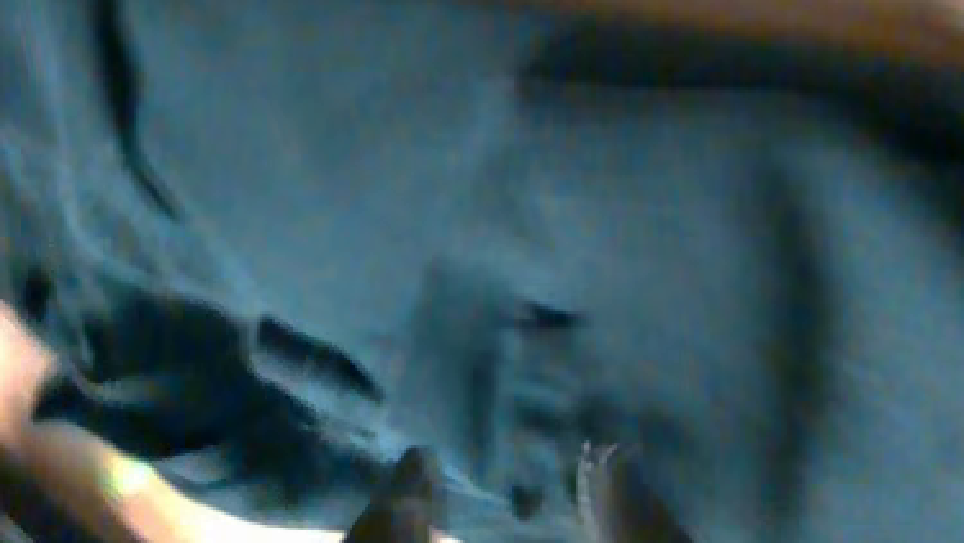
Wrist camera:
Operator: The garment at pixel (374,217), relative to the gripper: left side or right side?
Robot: Left.
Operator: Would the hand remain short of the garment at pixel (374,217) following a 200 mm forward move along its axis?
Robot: Nope.
